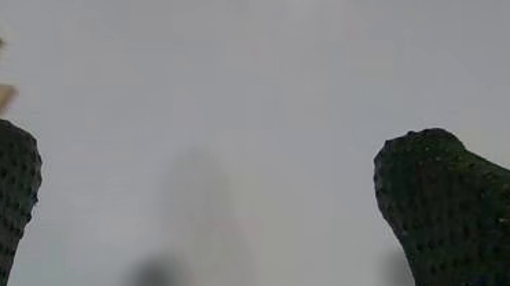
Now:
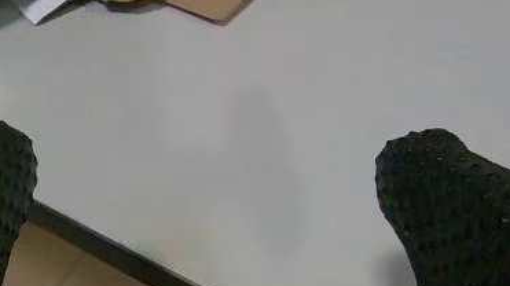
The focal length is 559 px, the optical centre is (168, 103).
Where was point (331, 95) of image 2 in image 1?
[116, 181]
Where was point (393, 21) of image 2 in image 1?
[163, 85]
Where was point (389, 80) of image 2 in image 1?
[168, 146]
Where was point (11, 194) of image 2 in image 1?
on the gripper
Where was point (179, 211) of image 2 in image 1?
out of view
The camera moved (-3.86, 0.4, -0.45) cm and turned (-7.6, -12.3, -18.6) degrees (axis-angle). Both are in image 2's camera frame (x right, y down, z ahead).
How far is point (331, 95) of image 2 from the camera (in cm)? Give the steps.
Same point in image 1: (116, 181)
Lens distortion: small
Corrected for the turn = (116, 181) rotated by (7.6, 12.3, 18.6) degrees = (224, 106)
Shift in x = 224 − 331 = -107 px
Pixels from centre = 224 − 168 = 56 px
Depth = (focal length × move right − pixels from centre × move ahead) ÷ shift = (559 × (-3.86) − 56 × (-0.45)) ÷ (-107) = (-2157.74 − (-25.2)) ÷ (-107) = -2132.54 ÷ (-107) = 19.9 cm
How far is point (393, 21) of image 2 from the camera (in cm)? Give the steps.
Same point in image 1: (163, 85)
Lens distortion: small
Corrected for the turn = (163, 85) rotated by (7.6, 12.3, 18.6) degrees = (302, 29)
Shift in x = 302 − 393 = -91 px
Pixels from centre = 302 − 168 = 134 px
Depth = (focal length × move right − pixels from centre × move ahead) ÷ shift = (559 × (-3.86) − 134 × (-0.45)) ÷ (-91) = (-2157.74 − (-60.3)) ÷ (-91) = -2097.44 ÷ (-91) = 23.0 cm
